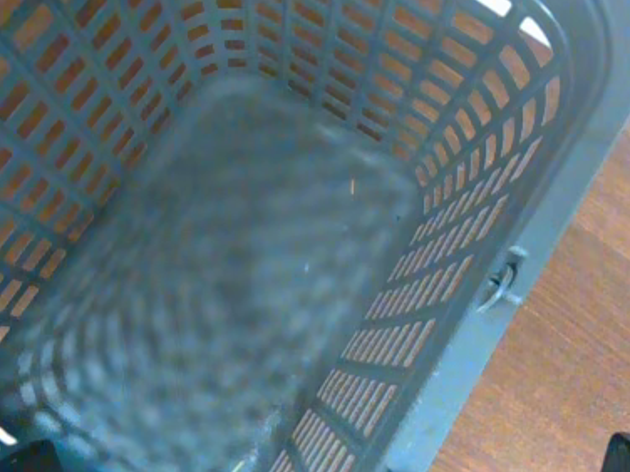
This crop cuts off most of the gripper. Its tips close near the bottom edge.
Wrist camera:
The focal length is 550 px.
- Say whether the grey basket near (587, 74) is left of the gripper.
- No
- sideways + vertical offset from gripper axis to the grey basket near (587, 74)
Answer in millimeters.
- 111 mm right and 47 mm up
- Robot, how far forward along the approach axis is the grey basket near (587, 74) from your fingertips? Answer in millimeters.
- 185 mm
